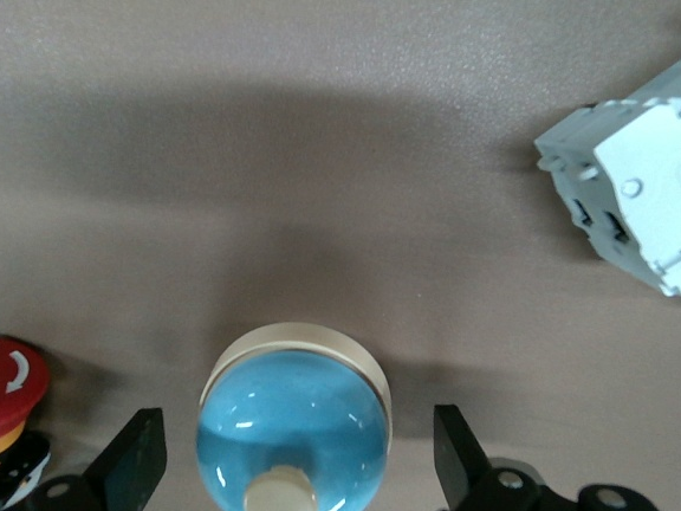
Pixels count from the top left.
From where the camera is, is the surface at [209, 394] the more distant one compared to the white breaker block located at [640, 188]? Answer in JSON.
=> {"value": true}
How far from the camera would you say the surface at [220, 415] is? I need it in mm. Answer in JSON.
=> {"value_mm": 129}
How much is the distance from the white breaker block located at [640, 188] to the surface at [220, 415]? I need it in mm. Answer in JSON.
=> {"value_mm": 119}
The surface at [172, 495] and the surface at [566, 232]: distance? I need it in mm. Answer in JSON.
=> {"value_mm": 167}
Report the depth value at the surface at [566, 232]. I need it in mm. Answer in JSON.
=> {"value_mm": 137}
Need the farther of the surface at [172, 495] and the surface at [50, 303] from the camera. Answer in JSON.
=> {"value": "surface at [172, 495]"}
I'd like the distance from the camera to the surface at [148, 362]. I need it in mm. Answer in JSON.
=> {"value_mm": 154}
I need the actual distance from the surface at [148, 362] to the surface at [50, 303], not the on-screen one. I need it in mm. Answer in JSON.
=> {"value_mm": 37}
